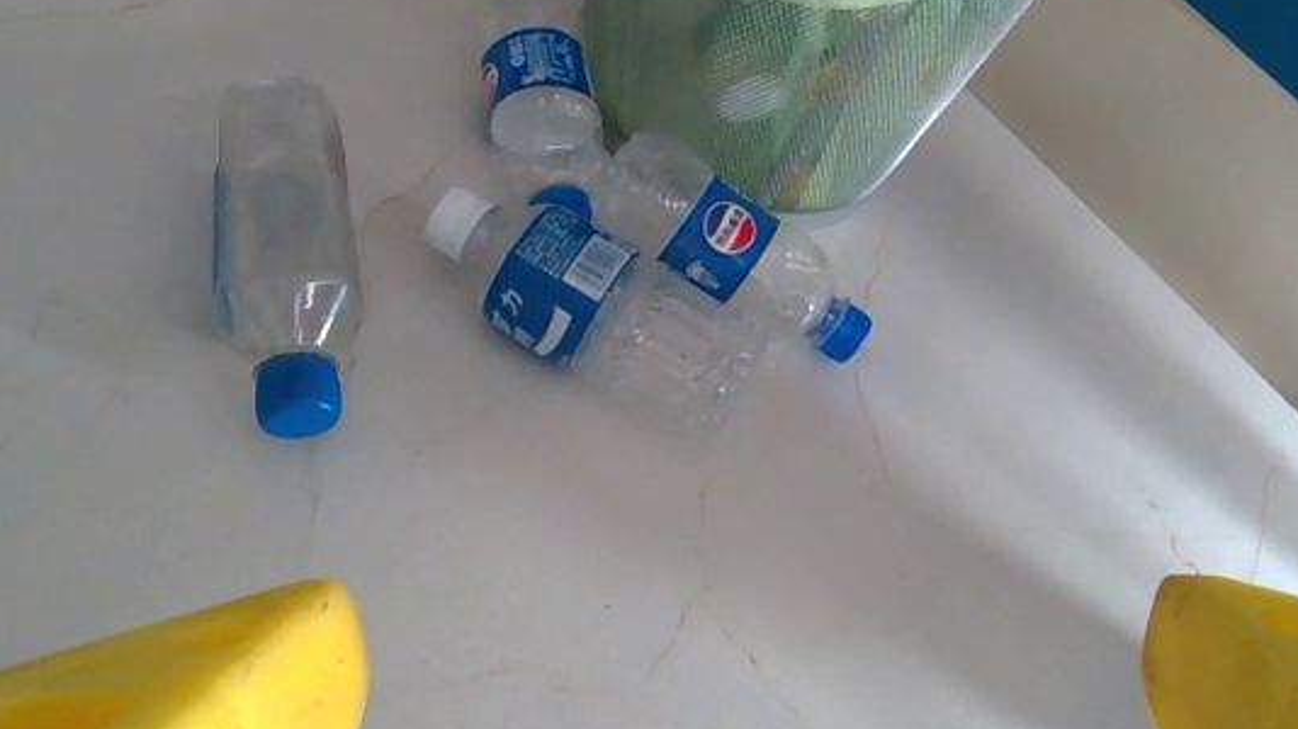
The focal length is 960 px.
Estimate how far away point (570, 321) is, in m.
0.411
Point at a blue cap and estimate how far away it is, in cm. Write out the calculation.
Pixel: (302, 382)
Edges: (298, 353), (298, 438)
Size in pixels = 438 - 353 = 85 px
Real size ~ 3.3 cm
Depth = focal length * real size / size in pixels = 960 * 3.3 / 85 = 37.3 cm
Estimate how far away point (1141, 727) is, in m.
0.449
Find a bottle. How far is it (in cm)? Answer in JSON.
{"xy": [285, 256], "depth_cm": 38.0}
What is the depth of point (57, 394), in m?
0.360
